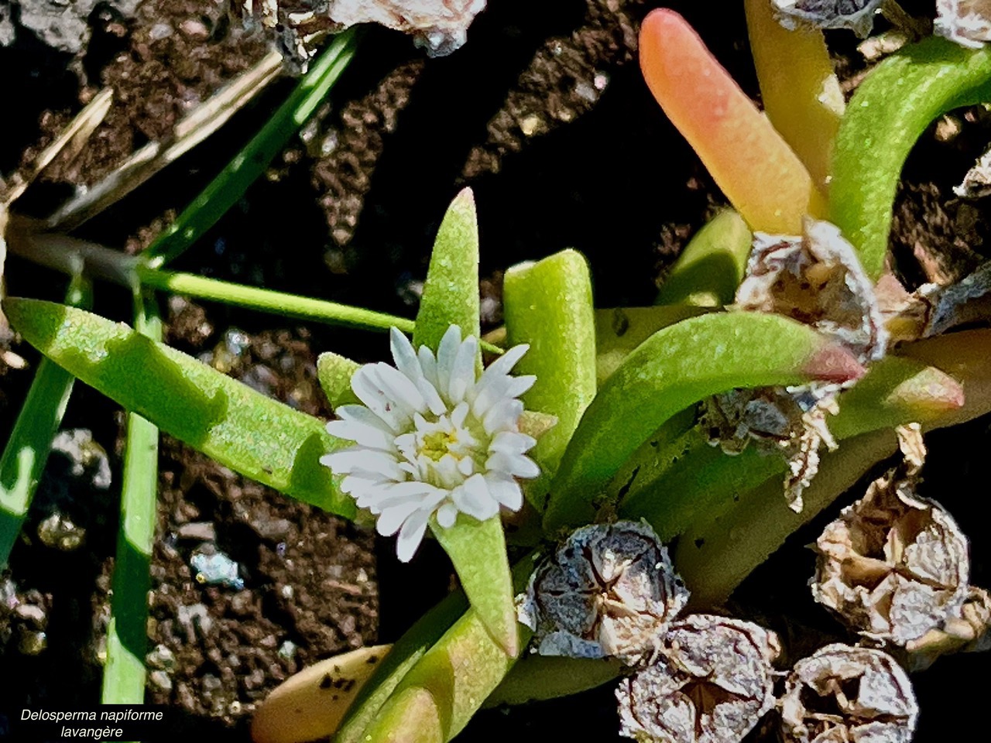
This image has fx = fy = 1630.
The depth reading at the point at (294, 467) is 76 millimetres.
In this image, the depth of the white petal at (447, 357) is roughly 72 millimetres.
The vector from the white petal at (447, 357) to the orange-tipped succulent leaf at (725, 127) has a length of 16 millimetres.
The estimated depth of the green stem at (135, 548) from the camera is 85 millimetres.
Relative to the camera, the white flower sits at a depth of 73 millimetres.
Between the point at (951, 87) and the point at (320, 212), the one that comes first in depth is the point at (951, 87).
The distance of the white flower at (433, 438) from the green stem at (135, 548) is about 20 millimetres.
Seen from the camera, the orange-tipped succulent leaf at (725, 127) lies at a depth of 74 millimetres.
